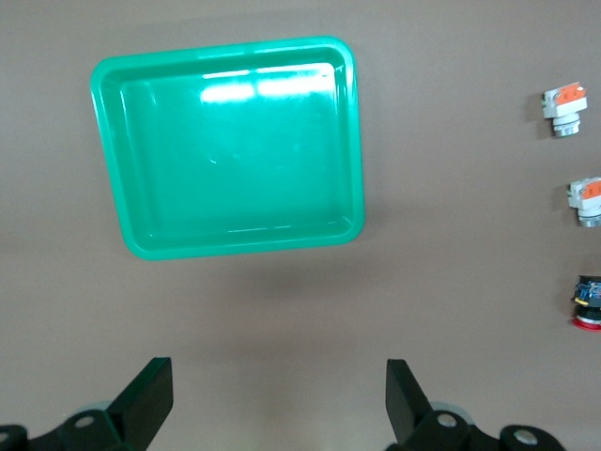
The breadth of the green tray is about 33 centimetres.
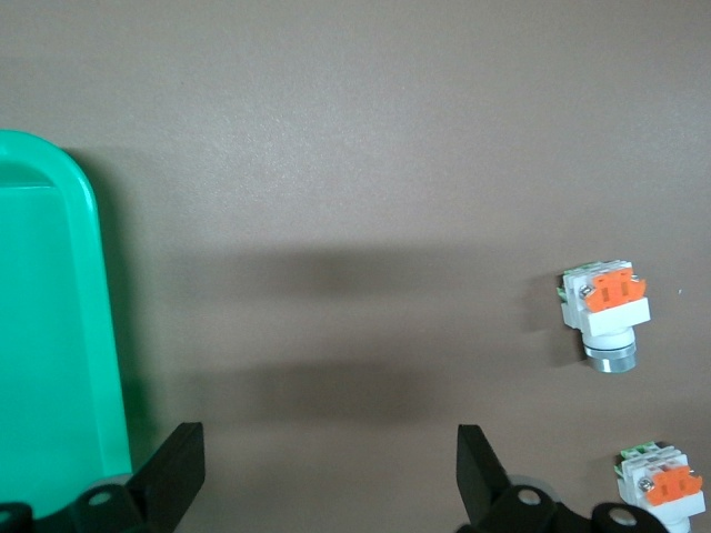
The breadth of the orange block located at (616, 288) is about 2 centimetres.
